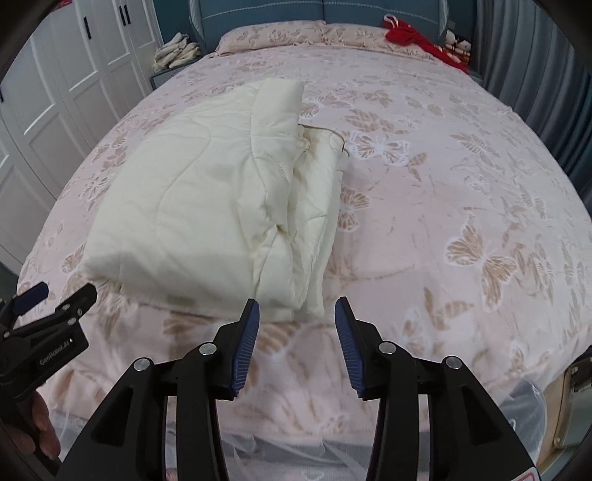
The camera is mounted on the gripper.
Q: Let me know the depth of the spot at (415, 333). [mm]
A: About 190mm.
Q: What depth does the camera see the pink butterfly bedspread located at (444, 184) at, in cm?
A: About 29.2cm.
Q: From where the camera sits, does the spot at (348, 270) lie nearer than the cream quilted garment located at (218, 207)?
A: No.
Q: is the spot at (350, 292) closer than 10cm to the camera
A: No.
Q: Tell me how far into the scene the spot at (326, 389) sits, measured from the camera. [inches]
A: About 6.9in.
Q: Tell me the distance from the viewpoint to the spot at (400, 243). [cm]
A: About 24.3cm.
